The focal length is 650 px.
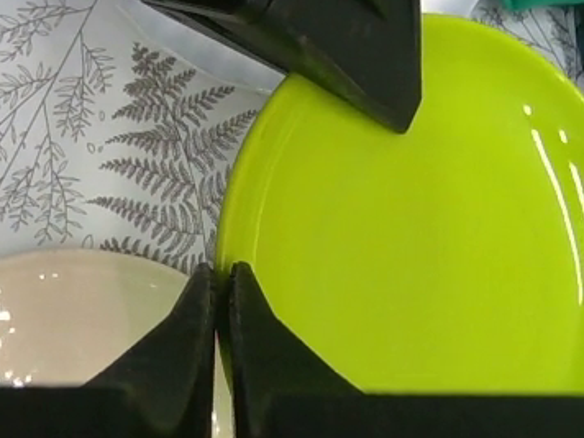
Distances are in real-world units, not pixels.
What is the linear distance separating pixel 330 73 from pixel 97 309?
0.580ft

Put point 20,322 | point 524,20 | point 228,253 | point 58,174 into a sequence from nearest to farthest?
point 228,253 < point 20,322 < point 58,174 < point 524,20

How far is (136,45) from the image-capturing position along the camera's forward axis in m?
0.312

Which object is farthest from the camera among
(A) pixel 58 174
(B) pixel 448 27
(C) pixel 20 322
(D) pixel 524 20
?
(D) pixel 524 20

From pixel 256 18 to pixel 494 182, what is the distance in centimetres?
11.1

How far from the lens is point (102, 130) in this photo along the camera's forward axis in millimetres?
303

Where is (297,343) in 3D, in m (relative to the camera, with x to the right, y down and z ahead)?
(0.001, 0.018, 0.097)

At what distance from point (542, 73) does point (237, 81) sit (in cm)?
13.1

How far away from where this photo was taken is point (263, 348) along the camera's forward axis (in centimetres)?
9.4

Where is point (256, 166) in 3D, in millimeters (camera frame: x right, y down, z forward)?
(-8, -12, 151)

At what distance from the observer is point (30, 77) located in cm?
29.7

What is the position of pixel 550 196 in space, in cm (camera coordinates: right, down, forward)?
(8.0, -0.7, 20.9)

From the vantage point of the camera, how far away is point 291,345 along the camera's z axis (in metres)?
0.096

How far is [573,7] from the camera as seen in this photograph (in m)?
0.376

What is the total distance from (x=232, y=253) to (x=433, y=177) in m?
0.077

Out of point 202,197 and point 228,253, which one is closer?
point 228,253

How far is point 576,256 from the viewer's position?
0.689 ft

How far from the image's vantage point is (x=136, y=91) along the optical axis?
1.015 feet

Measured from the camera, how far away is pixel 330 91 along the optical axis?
0.531ft

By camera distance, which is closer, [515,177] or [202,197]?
[515,177]

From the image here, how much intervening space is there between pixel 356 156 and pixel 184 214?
0.147 metres

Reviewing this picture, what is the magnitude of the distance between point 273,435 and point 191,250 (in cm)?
27.5

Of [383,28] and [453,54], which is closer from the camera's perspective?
[383,28]
